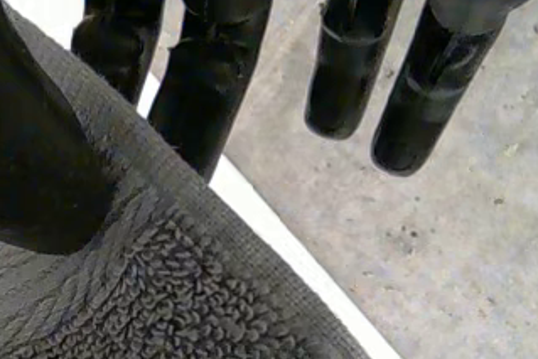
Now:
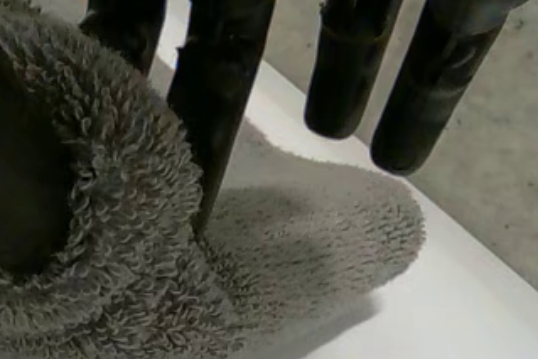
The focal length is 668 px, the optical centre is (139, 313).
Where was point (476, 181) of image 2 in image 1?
[340, 225]
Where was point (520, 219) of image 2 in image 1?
[376, 268]
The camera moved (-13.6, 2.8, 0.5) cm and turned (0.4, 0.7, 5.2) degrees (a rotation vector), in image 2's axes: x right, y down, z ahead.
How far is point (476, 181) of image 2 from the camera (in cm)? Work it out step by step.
In image 1: (340, 225)
Lens distortion: small
Corrected for the turn = (340, 225) rotated by (-0.4, -0.7, -5.2) degrees = (322, 213)
Shift in x = 322 - 476 = -154 px
Pixels from centre = 322 - 139 = 183 px
Depth = (focal length * move right - pixels from centre * move ahead) / shift = (668 * (-13.6) - 183 * 0.5) / (-154) = (-9084.8 - 91.5) / (-154) = -9176.3 / (-154) = 59.6 cm
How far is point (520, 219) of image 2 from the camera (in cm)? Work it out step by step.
In image 1: (376, 268)
Lens distortion: small
Corrected for the turn = (376, 268) rotated by (-0.4, -0.7, -5.2) degrees = (362, 252)
Shift in x = 362 - 520 = -158 px
Pixels from centre = 362 - 139 = 223 px
Depth = (focal length * move right - pixels from centre * move ahead) / shift = (668 * (-13.6) - 223 * 0.5) / (-158) = (-9084.8 - 111.5) / (-158) = -9196.3 / (-158) = 58.2 cm
